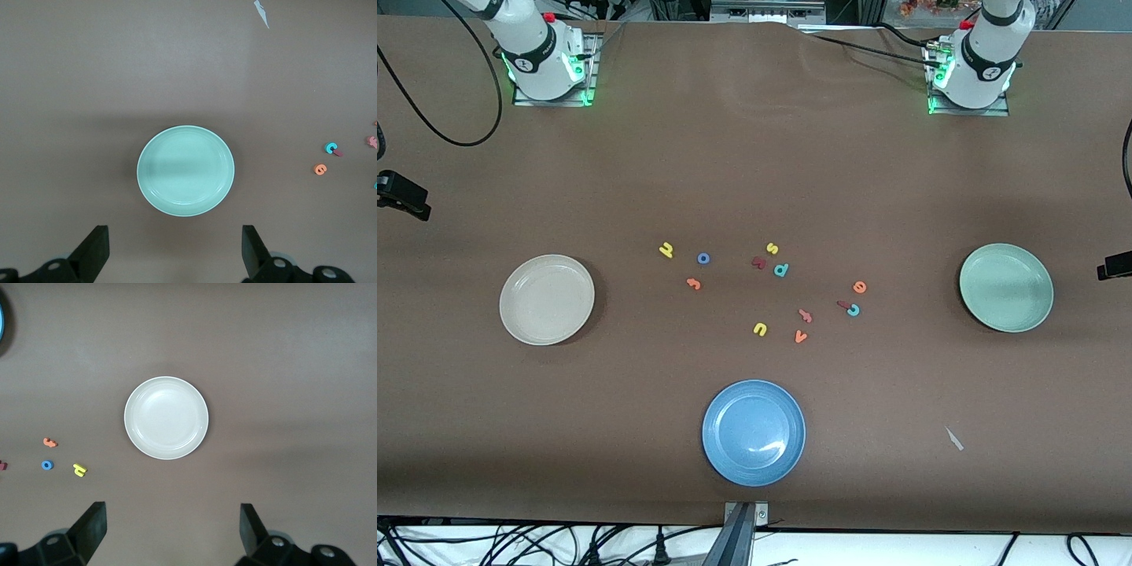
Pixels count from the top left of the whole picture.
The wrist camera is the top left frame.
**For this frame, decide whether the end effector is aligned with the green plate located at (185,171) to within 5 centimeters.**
yep

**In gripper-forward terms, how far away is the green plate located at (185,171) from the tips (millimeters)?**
315

